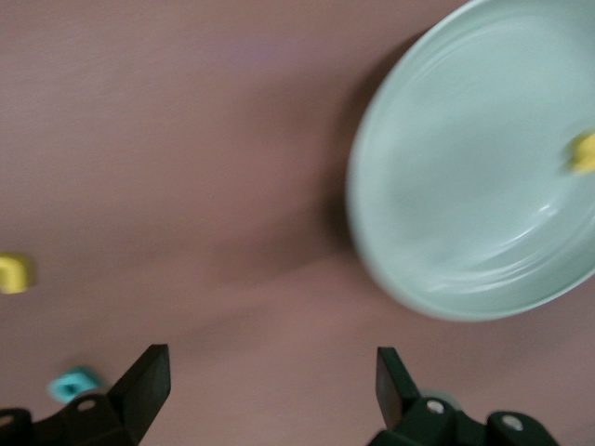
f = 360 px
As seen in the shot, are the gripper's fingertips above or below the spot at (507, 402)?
above
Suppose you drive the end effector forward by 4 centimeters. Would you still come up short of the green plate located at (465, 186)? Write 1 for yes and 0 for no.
1
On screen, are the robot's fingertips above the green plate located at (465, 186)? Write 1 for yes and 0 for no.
0
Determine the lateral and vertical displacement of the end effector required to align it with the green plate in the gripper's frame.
11.8 centimeters right; 7.6 centimeters up
